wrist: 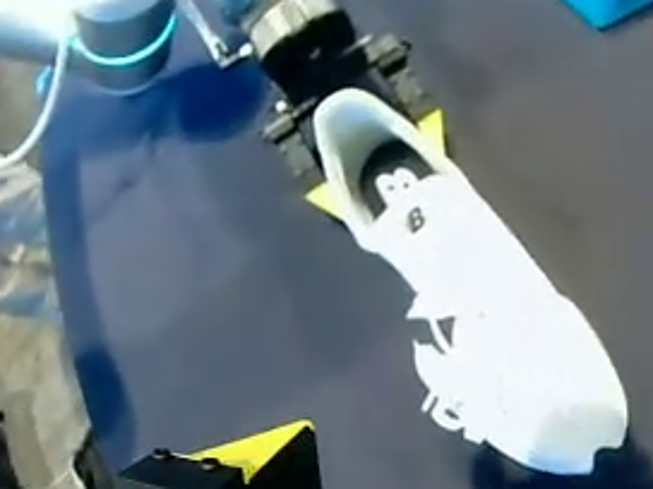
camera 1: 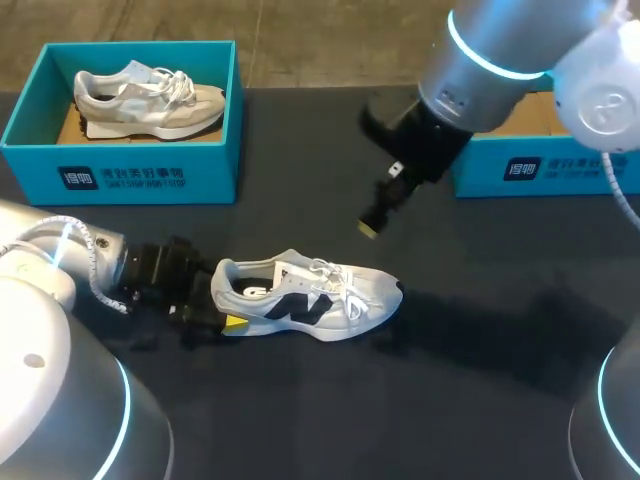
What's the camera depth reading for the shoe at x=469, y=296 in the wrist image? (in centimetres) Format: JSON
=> {"estimate_cm": 28.3}
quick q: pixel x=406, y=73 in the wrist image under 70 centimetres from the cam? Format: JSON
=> {"estimate": true}
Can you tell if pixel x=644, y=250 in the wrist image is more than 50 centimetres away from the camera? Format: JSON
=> {"estimate": false}
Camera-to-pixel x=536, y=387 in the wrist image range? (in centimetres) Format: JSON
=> {"estimate_cm": 25.9}
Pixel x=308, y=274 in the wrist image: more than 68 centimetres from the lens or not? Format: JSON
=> {"estimate": false}
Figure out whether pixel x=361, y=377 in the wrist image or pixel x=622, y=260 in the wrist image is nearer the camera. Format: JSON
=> {"estimate": "pixel x=622, y=260 in the wrist image"}
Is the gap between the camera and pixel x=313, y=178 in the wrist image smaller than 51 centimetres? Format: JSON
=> {"estimate": true}
